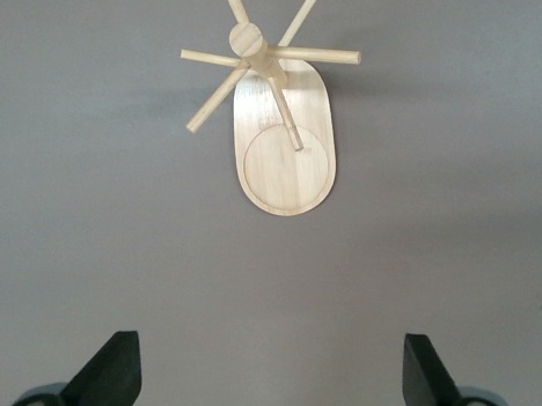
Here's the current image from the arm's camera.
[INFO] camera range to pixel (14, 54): 641 mm
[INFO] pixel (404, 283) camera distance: 643 mm
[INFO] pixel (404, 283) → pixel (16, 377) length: 615 mm
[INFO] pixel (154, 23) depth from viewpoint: 615 mm
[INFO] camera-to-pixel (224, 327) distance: 681 mm
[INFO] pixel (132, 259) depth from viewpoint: 676 mm
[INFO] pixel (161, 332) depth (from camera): 692 mm
